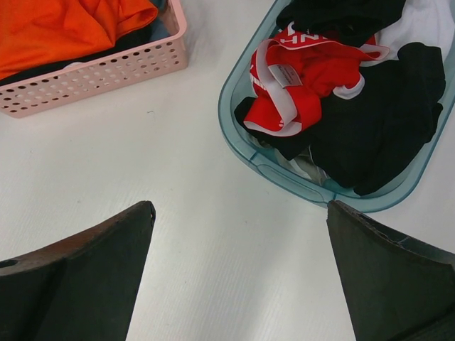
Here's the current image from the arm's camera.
### is the orange garment at (23, 35) too far away for the fingertips if they can only reach 0.68 metres? (yes/no)
no

### The pink basket at (33, 95): move left or right to align with the gripper?
right

### Considering only the image's vertical axis, to reach the pink basket at (33, 95), which way does the orange garment at (23, 35) need to move?
down

